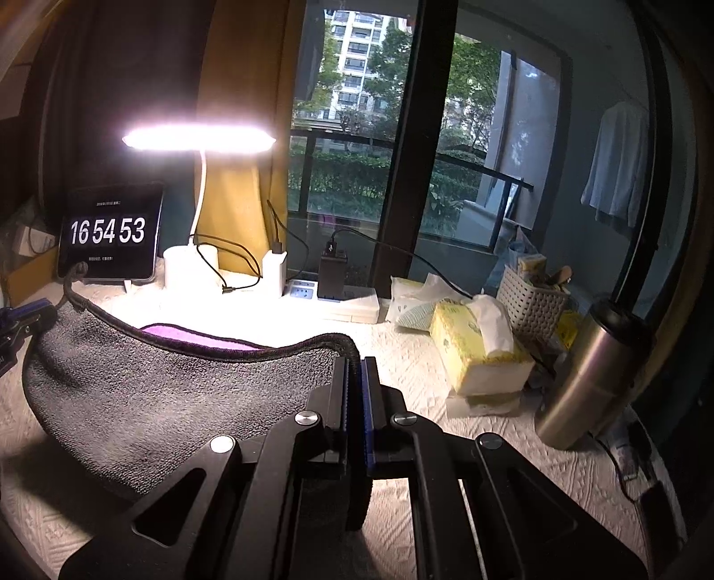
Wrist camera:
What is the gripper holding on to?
A dark grey cloth
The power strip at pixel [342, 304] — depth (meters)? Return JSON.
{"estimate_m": 0.403}
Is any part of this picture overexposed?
Yes, the glowing lamp and the tabletop just below it are washed out to white.
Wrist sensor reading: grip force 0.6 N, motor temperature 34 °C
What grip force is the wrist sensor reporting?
The reported grip force is 0.6 N.
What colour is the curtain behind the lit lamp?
The curtain behind the lamp is a mustard yellow.
